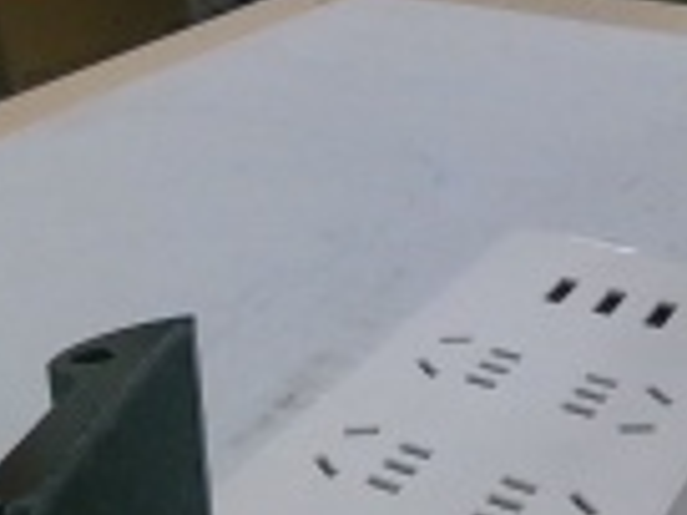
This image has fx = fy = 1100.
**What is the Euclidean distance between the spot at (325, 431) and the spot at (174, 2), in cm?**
277.1 cm

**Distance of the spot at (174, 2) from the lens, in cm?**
290.3 cm

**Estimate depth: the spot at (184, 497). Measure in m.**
0.103 m

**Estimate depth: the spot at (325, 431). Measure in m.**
0.245 m

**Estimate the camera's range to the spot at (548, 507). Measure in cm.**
21.4 cm

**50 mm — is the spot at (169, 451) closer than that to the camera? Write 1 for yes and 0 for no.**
0

